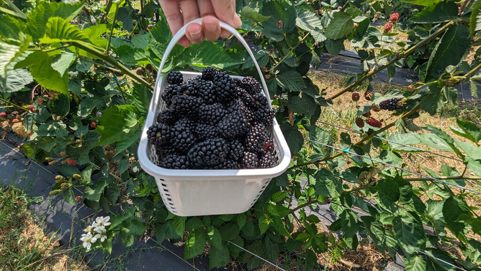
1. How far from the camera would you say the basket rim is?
Looks like 24.7 centimetres.
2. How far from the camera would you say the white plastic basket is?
Looks like 26.4 centimetres.
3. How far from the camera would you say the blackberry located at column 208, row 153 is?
Looks like 27.5 centimetres.
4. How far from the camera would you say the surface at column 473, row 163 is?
Looks like 28.5 centimetres.
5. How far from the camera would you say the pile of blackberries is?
Looks like 32.0 centimetres.
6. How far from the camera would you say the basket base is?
Looks like 28.6 centimetres.
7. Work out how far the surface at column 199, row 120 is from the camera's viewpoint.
Approximately 33.3 centimetres.
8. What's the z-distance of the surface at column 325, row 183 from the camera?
About 38.3 centimetres.
